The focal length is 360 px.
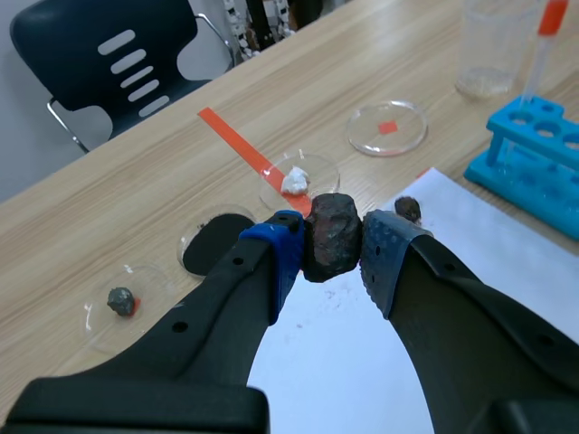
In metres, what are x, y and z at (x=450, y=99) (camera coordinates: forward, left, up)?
(0.431, -0.192, 0.152)

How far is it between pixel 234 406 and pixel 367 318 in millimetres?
257

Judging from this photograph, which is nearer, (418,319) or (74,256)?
(418,319)

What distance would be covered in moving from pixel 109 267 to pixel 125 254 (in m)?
0.02

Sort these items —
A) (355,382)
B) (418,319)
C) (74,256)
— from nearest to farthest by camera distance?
1. (418,319)
2. (355,382)
3. (74,256)

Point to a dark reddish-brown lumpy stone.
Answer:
(332, 231)

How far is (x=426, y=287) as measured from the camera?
10.0 centimetres

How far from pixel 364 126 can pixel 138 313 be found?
1.066 feet

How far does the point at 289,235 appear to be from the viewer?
0.416 feet

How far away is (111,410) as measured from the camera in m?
0.05

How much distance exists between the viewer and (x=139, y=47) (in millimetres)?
1007

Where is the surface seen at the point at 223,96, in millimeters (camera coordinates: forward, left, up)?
(545, 107, 196)

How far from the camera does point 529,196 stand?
1.015 feet

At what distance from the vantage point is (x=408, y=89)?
0.46 metres

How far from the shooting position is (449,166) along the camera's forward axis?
14.51 inches

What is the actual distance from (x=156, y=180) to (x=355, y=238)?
0.39 metres

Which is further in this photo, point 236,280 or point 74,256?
point 74,256

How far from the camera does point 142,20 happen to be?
956 mm
